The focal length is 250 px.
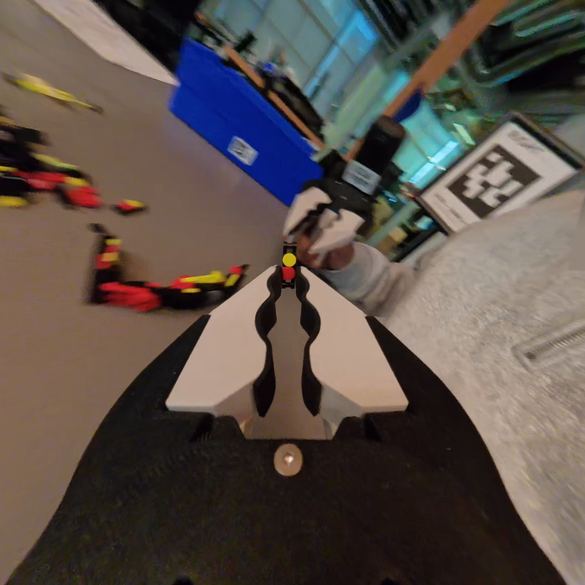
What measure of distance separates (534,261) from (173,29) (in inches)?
111.40

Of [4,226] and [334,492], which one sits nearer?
[334,492]

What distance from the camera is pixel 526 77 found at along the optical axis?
2847 millimetres

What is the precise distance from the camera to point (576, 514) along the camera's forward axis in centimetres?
14.2

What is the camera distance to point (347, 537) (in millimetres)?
41

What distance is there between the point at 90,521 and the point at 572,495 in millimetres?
242

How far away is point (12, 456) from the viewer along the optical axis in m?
0.095

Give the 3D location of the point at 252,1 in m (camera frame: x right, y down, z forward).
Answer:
(-0.814, -5.904, 4.988)

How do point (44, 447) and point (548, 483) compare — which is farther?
point (548, 483)

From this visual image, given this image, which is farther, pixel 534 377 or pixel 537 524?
pixel 534 377

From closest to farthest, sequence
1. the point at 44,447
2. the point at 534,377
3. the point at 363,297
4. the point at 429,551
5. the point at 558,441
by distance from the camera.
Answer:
the point at 429,551 → the point at 44,447 → the point at 558,441 → the point at 534,377 → the point at 363,297

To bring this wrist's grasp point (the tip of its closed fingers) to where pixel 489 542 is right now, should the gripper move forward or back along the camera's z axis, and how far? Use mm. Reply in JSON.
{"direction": "back", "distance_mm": 112}

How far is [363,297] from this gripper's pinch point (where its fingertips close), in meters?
0.277

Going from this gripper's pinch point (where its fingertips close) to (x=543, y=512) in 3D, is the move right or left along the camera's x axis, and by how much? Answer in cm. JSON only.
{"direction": "right", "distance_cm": 15.4}

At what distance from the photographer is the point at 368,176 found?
0.303m

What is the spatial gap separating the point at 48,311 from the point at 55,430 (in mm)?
63

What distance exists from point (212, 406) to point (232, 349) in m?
0.020

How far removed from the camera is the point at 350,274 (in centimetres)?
38.5

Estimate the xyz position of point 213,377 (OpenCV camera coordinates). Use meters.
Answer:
(-0.023, 0.025, 0.071)

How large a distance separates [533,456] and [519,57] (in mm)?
4077

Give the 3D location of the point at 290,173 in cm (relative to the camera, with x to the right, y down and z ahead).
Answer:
(-0.4, -23.1, 47.8)

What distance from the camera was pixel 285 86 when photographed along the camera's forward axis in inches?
57.89

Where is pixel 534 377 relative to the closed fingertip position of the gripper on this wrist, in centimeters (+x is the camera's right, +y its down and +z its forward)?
(19.5, 8.3, 4.5)

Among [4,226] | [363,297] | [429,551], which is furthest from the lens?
[363,297]

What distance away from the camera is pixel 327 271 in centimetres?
38.6

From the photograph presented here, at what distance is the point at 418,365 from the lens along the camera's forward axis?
0.075 metres

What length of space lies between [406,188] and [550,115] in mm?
2450
